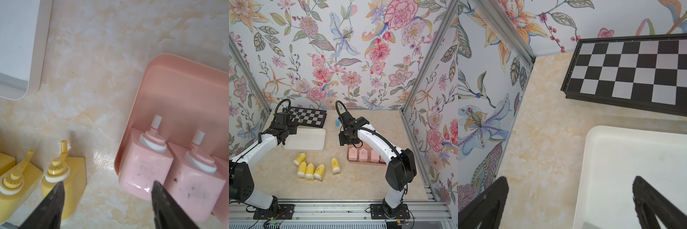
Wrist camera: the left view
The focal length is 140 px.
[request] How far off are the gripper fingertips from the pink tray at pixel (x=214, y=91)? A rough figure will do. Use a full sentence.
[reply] The straight-line distance between the gripper tips and the pink tray at pixel (x=214, y=91) is 22 centimeters.
